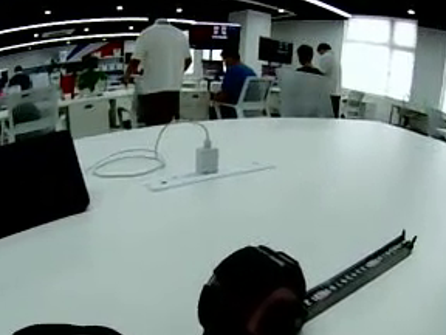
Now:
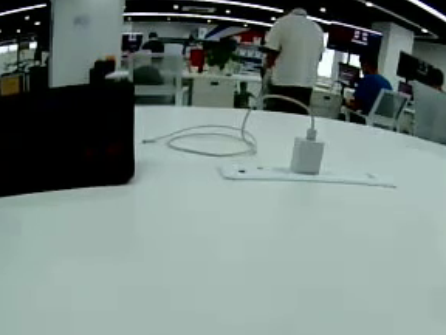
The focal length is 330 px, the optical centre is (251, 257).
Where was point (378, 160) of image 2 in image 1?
[259, 148]
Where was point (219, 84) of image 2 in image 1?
[93, 106]
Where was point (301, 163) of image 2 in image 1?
[203, 166]
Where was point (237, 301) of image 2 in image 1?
[206, 259]
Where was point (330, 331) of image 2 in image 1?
hidden
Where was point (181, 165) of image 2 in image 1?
[117, 187]
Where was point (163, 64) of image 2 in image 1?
[34, 96]
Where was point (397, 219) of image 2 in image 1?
[285, 190]
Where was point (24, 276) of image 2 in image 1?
[57, 286]
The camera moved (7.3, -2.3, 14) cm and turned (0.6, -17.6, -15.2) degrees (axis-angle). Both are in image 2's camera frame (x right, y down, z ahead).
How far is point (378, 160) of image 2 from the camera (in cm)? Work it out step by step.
Match in image 1: (259, 148)
Lens distortion: too large to triangulate
Depth by eye ~ 64.3 cm
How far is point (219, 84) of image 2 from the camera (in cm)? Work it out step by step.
Match in image 1: (93, 106)
Lens distortion: too large to triangulate
Depth by eye ~ 299.8 cm
